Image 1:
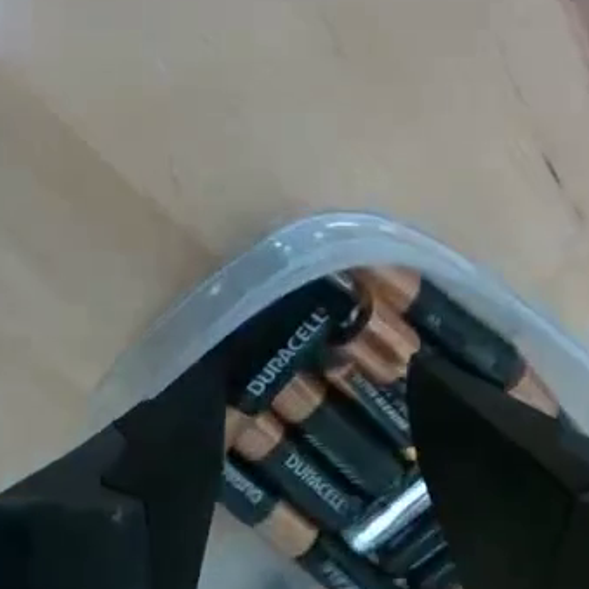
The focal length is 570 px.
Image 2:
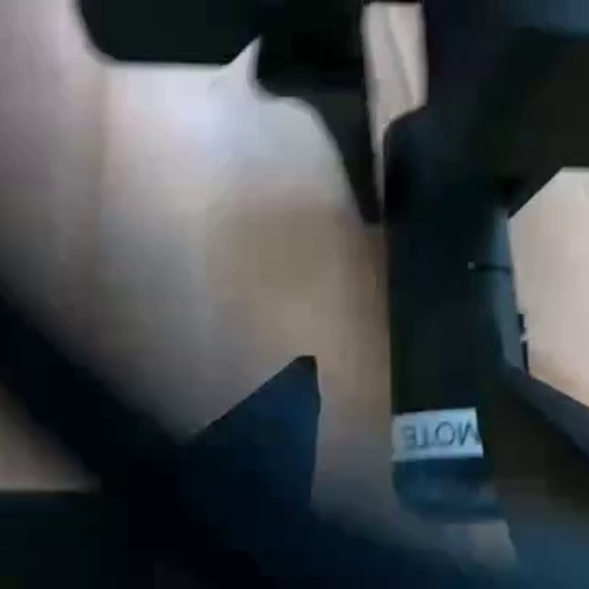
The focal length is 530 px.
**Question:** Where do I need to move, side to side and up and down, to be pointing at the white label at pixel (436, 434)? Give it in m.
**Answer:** 0.009 m right, then 0.027 m down

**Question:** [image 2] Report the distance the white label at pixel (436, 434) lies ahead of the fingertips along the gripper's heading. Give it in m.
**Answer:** around 0.022 m

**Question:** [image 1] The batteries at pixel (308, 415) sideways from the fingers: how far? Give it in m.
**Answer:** 0.004 m left

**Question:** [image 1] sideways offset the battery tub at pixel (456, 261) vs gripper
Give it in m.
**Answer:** 0.032 m right

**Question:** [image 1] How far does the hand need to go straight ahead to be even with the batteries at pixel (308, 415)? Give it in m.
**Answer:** around 0.015 m

